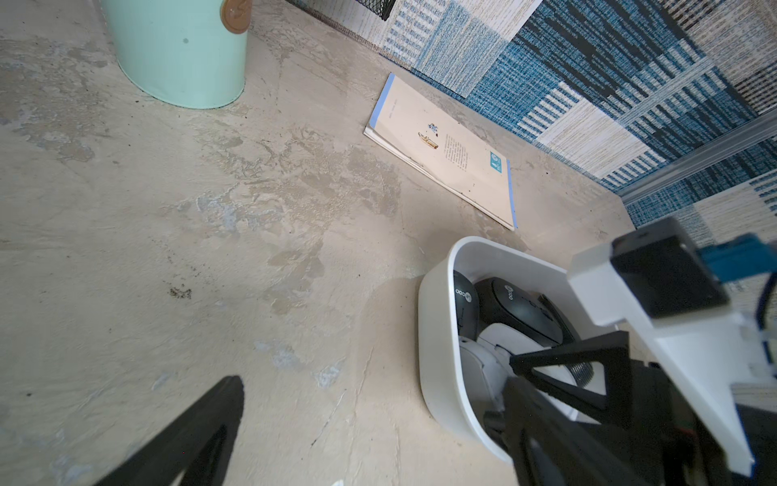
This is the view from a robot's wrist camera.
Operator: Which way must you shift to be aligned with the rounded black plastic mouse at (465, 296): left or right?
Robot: right
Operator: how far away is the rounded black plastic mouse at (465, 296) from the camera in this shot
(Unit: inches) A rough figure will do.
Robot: 10
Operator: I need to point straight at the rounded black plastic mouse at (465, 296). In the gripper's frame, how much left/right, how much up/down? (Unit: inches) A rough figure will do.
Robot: 3 right, 3 down
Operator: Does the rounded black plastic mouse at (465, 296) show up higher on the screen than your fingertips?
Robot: yes
